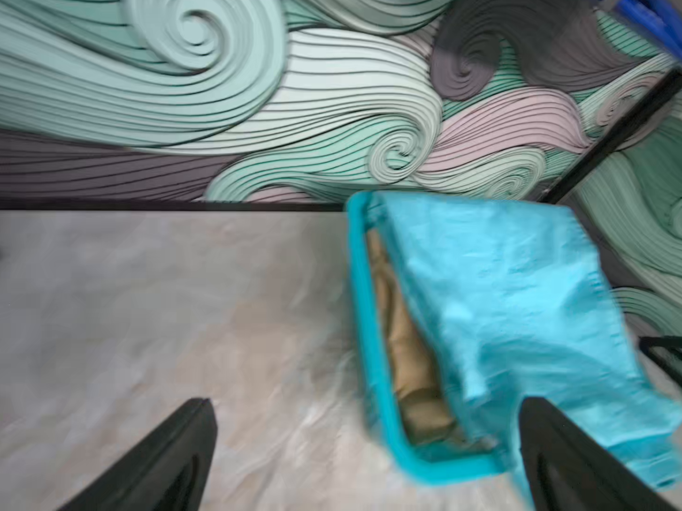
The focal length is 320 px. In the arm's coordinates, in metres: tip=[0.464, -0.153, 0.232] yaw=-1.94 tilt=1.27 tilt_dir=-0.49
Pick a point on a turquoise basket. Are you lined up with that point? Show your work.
Turquoise basket: at (435, 462)
Going straight down, the gripper lands at: (266, 505)
Gap right in the picture ≈ 0.097 m
Gap up in the picture ≈ 0.015 m
Picture right, in the arm's axes = (cos(yaw), sin(yaw)) = (cos(-1.94), sin(-1.94)) = (-0.361, -0.933)
Picture up, in the arm's axes = (-sin(yaw), cos(yaw)) = (0.933, -0.361)
Move = gap right × picture right + gap up × picture up = 0.097 × (-0.361, -0.933) + 0.015 × (0.933, -0.361) = (-0.021, -0.096) m
Target = tip + move = (0.464, -0.153) + (-0.021, -0.096) = (0.443, -0.249) m
Length of the move = √((-0.021)² + (-0.096)²) = 0.098 m
Lined up (within 0.02 m)? 0.098 ≥ 0.02, so no
